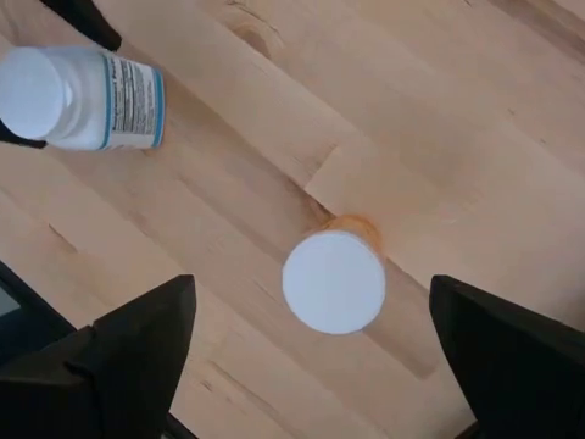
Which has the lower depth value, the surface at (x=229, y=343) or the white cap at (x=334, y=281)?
Pretty sure it's the white cap at (x=334, y=281).
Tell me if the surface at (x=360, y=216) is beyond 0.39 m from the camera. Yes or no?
no
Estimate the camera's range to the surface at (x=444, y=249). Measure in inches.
Roughly 8.7 in.
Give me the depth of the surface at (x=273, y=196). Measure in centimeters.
I'd estimate 23.8 cm.
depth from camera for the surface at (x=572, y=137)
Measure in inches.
7.7 in.
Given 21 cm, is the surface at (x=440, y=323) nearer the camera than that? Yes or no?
yes
